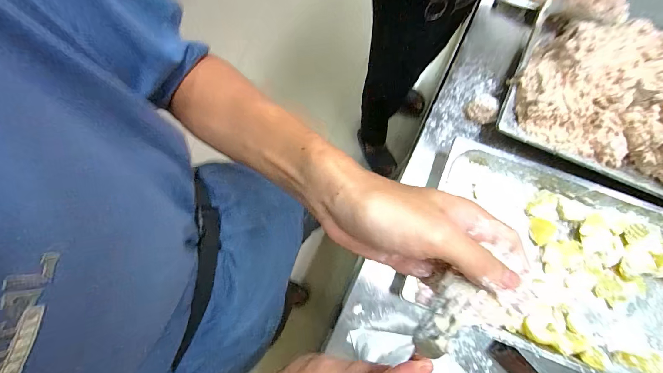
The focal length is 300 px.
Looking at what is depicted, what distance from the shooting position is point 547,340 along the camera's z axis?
1.786ft

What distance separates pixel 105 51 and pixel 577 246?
78.6 cm

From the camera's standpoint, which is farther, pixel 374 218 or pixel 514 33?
pixel 514 33

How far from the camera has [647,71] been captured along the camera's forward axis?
0.578 meters

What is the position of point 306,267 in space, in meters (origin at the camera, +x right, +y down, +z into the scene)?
(-0.126, 0.400, 1.504)

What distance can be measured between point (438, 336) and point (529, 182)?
1.797 ft

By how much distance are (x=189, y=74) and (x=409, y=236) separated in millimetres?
257

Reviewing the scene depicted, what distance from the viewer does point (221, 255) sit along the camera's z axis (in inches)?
16.08

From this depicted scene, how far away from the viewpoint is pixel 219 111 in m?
0.289

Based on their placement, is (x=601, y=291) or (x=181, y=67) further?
(x=601, y=291)

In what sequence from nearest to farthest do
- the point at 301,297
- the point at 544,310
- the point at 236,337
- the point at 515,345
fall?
the point at 236,337
the point at 515,345
the point at 544,310
the point at 301,297

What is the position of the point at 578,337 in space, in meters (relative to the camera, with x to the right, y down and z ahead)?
(0.445, 0.272, 0.549)

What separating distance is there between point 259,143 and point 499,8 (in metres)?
0.773

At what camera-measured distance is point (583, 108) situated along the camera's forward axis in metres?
0.567

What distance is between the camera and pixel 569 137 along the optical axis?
58.9 centimetres

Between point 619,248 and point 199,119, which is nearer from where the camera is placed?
point 199,119

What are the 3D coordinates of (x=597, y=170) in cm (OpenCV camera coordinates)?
(51.3, -3.1, 58.8)

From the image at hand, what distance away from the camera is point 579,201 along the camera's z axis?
613 millimetres

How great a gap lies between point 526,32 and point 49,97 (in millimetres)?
873

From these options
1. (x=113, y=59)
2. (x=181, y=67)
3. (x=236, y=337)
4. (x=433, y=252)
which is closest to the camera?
(x=433, y=252)

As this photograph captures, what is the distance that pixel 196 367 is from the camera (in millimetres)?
396

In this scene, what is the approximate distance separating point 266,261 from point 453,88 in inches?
21.57

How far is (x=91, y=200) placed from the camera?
8.47 inches
